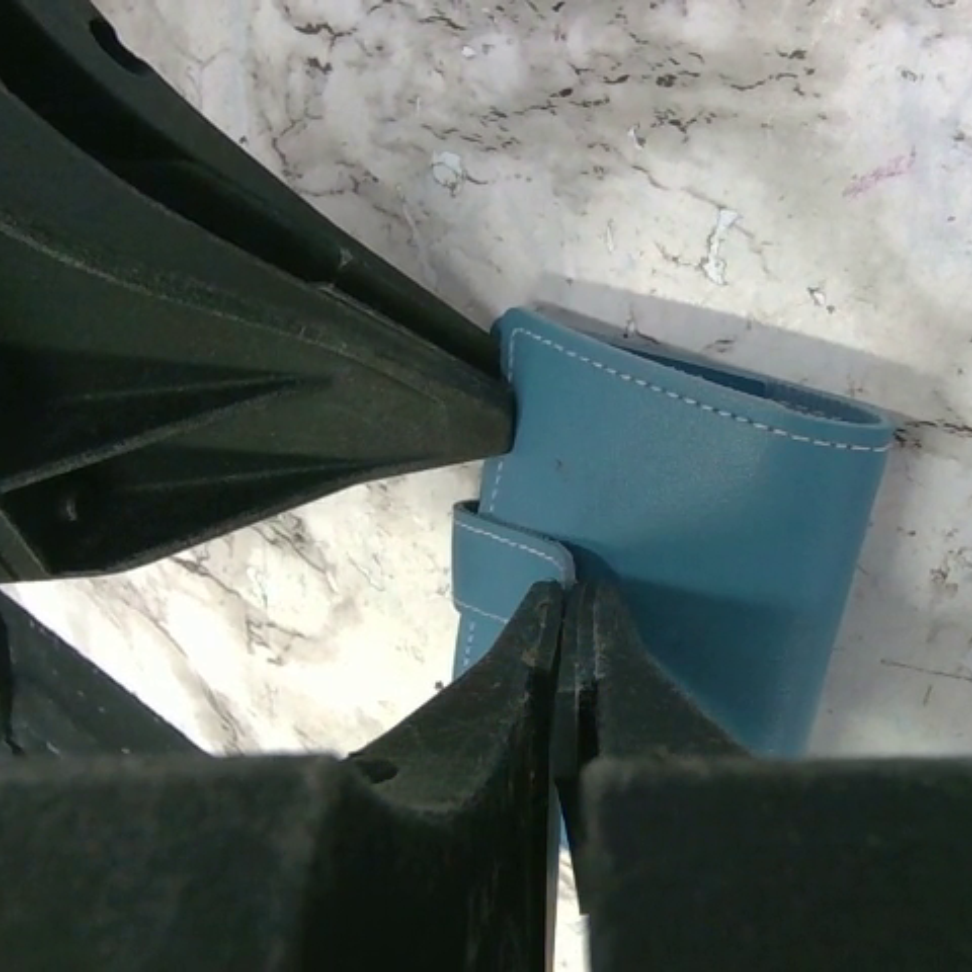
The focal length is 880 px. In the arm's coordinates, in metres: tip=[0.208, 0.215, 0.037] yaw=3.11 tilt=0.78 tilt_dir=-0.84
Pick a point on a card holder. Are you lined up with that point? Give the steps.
Card holder: pixel (701, 507)
Spot straight below the gripper: (653, 549)
Error right in the picture ≈ 0.019 m
Error up in the picture ≈ 0.018 m
Picture right, in the arm's axes = (cos(yaw), sin(yaw)) = (cos(3.11), sin(3.11)) = (-1.000, 0.032)
Picture up, in the arm's axes = (-sin(yaw), cos(yaw)) = (-0.032, -1.000)
Move = error right × picture right + error up × picture up = 0.019 × (-1.000, 0.032) + 0.018 × (-0.032, -1.000) = (-0.020, -0.017) m
New position = tip + move = (0.208, 0.215) + (-0.020, -0.017) = (0.188, 0.198) m
Distance to move = √((-0.020)² + (-0.017)²) = 0.026 m
Lined up (within 0.02 m)? 0.026 ≥ 0.02, so no
